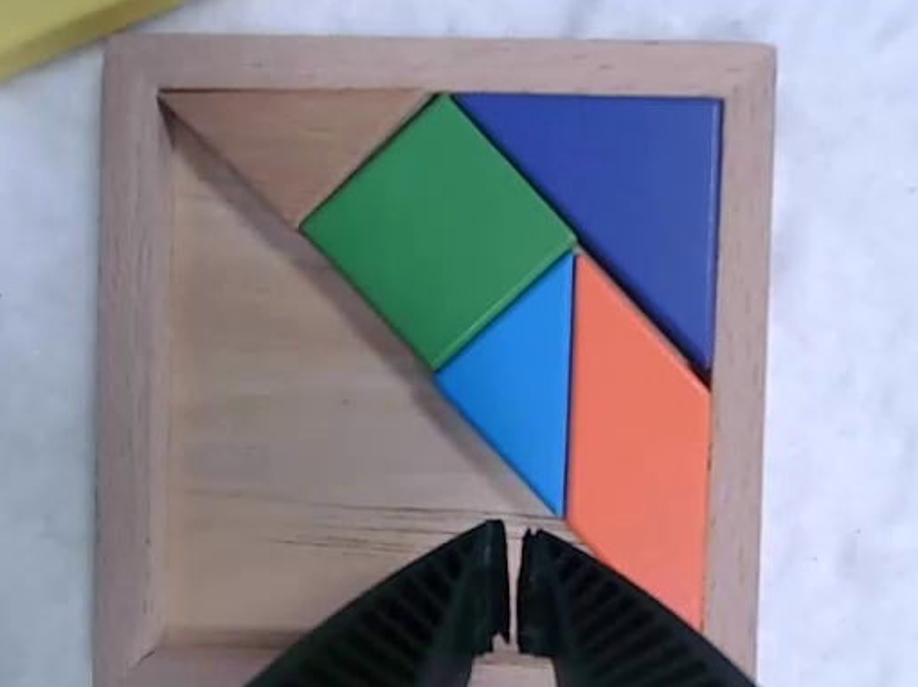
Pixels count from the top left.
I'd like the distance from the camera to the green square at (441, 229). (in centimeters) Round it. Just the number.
14
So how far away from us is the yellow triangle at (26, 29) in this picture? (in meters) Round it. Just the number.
0.14
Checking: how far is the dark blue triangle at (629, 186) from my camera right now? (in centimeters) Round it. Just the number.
14
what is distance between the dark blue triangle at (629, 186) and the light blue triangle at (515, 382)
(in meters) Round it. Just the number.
0.04
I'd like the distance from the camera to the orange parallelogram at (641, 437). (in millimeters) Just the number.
142
